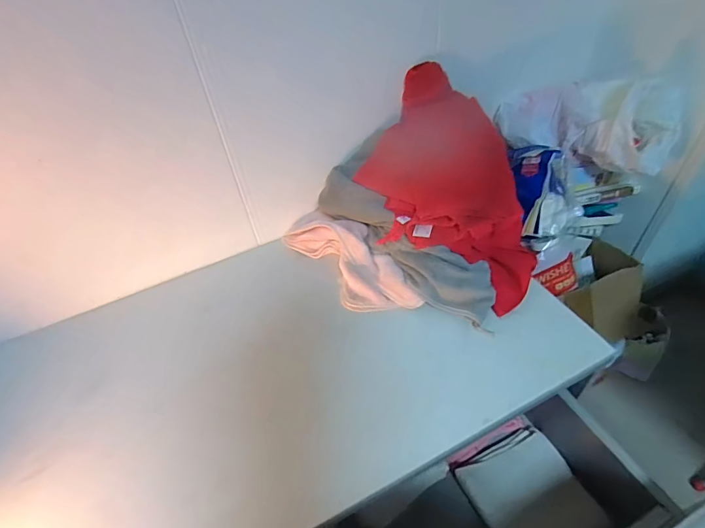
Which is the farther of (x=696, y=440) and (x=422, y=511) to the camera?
(x=696, y=440)

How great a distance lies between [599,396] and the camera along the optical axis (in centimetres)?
104.2

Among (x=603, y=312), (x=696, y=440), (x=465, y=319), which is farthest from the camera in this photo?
(x=696, y=440)

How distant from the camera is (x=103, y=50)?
552mm

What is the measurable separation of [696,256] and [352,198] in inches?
37.59

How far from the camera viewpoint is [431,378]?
0.577m

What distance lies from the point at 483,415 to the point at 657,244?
0.894 meters

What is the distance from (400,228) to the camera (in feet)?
2.169

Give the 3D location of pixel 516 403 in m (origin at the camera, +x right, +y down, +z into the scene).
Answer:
(0.223, 0.189, 0.545)

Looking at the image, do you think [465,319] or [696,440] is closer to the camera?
[465,319]

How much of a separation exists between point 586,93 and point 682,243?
56.4 centimetres

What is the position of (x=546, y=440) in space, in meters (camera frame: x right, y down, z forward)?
(0.358, 0.326, 0.743)

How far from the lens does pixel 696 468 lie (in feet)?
2.913

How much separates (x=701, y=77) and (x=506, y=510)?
80.5 cm

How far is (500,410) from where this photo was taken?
54.1 centimetres

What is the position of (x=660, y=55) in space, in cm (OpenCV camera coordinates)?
(55.0, -37.4, 72.0)

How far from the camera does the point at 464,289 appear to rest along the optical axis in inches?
25.63

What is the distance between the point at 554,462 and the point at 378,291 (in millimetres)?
436

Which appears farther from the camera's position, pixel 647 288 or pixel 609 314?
pixel 647 288

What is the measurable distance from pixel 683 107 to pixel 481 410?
2.144 feet

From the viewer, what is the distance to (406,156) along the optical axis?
0.691m

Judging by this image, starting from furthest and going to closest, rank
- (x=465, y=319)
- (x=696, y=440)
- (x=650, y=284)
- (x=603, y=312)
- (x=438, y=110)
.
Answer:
(x=650, y=284) > (x=696, y=440) > (x=603, y=312) > (x=438, y=110) > (x=465, y=319)

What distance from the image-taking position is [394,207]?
2.182ft
